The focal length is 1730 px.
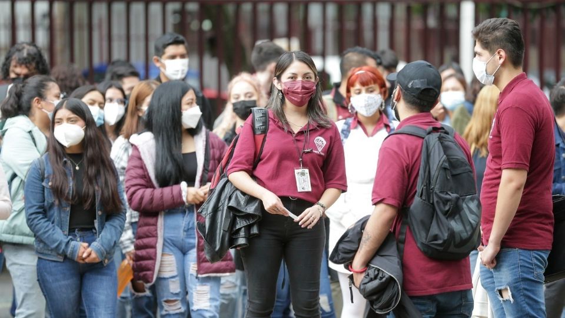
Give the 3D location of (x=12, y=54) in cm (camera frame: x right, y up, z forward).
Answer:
(-248, 96, 1588)

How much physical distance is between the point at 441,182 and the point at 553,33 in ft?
42.2

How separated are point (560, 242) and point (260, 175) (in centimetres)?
192

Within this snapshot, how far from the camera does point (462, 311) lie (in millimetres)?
9320

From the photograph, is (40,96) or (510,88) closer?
(510,88)

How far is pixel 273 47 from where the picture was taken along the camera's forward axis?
17516mm

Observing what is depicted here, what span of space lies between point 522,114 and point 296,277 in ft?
7.22

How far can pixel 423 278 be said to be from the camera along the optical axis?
9.10 m

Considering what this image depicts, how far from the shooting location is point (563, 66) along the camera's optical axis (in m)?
40.9

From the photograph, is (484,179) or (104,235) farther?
(104,235)

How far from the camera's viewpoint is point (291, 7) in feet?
65.5

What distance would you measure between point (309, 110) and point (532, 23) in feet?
38.1

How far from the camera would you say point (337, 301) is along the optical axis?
580 inches

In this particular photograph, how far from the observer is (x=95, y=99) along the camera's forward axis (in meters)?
14.9

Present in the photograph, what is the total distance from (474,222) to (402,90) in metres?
0.93

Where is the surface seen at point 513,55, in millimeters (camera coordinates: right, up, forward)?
(1300, 581, 9734)

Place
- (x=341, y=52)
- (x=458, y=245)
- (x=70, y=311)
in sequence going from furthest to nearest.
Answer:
(x=341, y=52) → (x=70, y=311) → (x=458, y=245)

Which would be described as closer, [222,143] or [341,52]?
[222,143]

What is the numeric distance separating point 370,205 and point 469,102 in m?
5.03

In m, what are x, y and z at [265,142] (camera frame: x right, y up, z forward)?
(-0.10, 0.10, 10.69)

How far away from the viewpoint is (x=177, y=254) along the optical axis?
1277 cm

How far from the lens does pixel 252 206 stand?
34.3 feet

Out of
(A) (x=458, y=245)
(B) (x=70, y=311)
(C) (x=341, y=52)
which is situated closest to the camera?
(A) (x=458, y=245)
